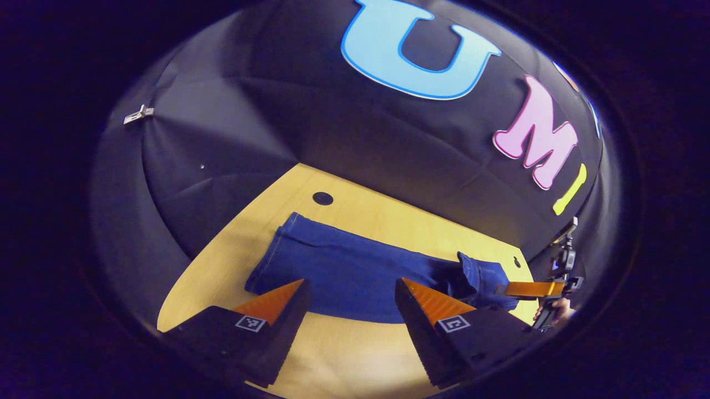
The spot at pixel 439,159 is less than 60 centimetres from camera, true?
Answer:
Yep
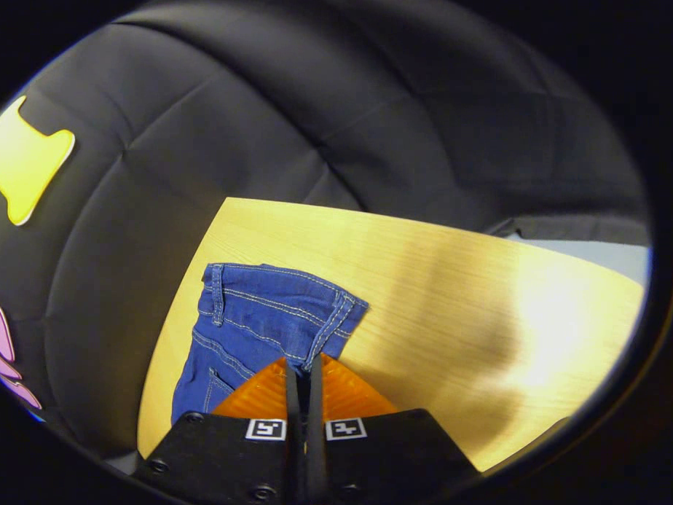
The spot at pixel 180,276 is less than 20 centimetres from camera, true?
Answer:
Nope
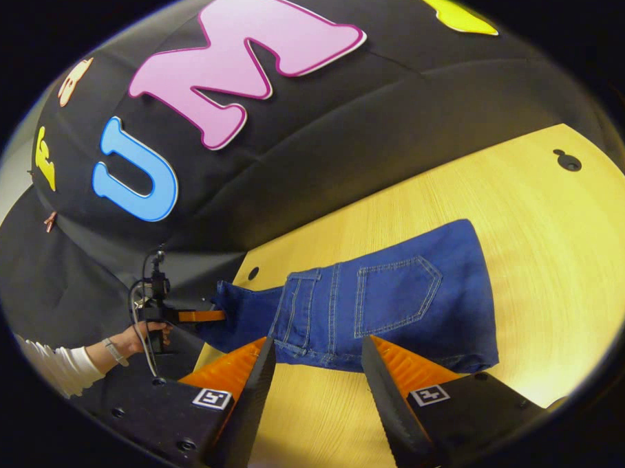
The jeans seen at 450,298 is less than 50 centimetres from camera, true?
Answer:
Yep
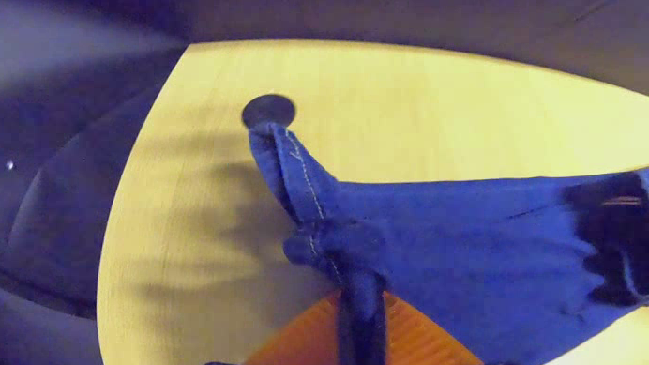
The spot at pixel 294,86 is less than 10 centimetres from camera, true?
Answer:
Nope
